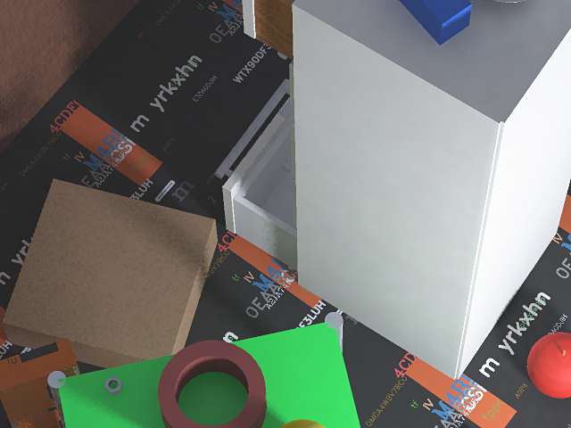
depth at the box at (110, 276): 2.47 m
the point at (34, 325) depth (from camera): 2.45 m
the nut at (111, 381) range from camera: 2.23 m
